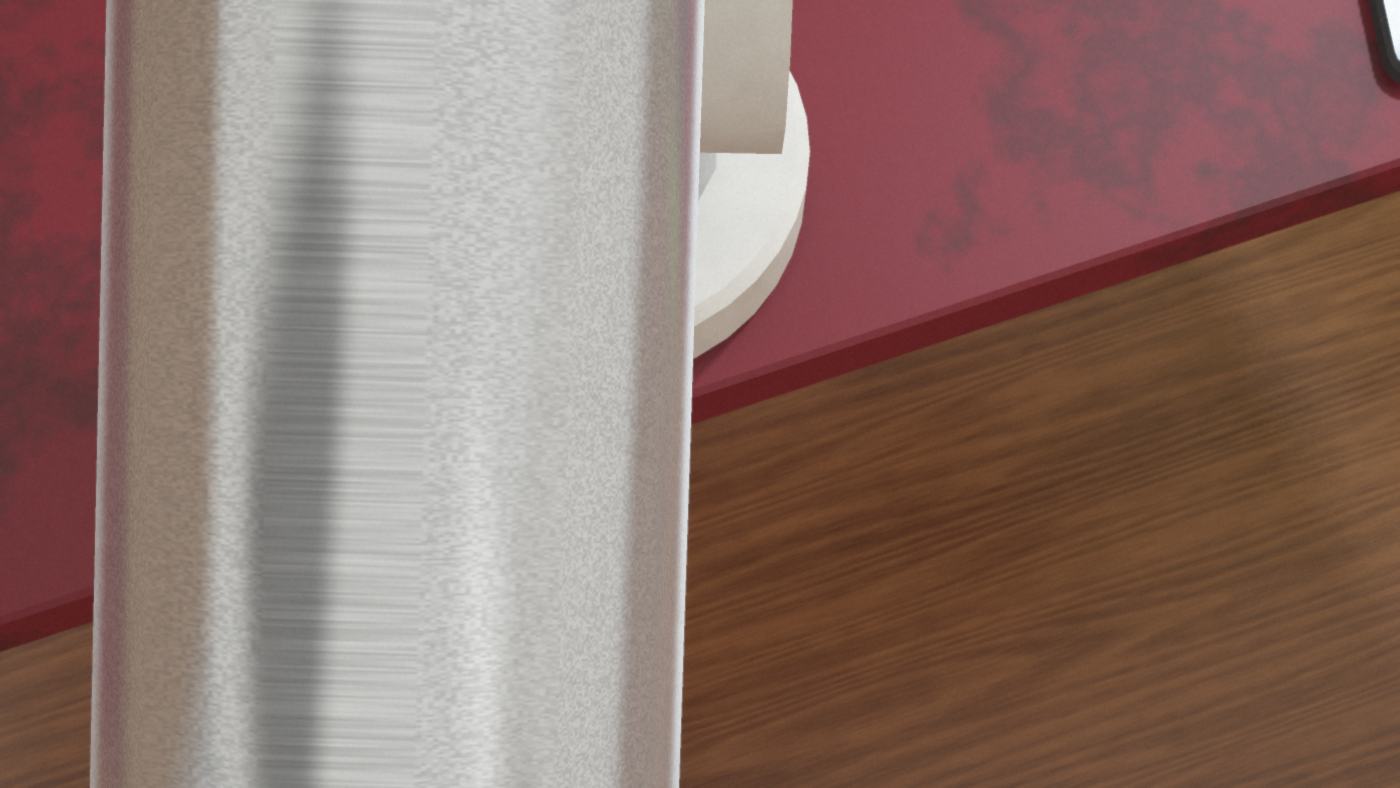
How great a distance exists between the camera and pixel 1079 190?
55.4 centimetres

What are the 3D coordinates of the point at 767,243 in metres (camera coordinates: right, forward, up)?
(0.020, 0.510, 0.045)

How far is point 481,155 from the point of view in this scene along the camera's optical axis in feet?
0.65

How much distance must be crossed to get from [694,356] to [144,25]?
13.11 inches

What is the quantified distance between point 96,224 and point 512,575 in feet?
1.31

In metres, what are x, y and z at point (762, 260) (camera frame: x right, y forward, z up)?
(0.019, 0.510, 0.040)

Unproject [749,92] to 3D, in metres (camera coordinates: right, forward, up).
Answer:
(0.011, 0.392, 0.070)

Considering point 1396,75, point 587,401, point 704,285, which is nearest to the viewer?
point 587,401

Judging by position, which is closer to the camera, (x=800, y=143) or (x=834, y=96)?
(x=800, y=143)

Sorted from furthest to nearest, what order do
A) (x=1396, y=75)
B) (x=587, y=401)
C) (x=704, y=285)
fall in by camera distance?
(x=1396, y=75) → (x=704, y=285) → (x=587, y=401)

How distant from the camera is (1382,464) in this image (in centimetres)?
139.0

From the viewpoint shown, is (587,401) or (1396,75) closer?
(587,401)

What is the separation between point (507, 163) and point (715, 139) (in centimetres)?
22.0

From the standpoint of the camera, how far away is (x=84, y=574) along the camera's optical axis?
20.19 inches

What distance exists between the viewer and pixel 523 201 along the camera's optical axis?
199mm

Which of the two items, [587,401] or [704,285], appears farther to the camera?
[704,285]

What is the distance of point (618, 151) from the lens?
208 millimetres

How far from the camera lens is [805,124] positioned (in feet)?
1.73

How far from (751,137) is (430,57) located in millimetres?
223

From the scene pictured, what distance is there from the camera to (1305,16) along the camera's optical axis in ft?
1.89

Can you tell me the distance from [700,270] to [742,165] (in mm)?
37

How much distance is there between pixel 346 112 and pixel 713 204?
324 millimetres

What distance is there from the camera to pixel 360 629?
0.642 feet
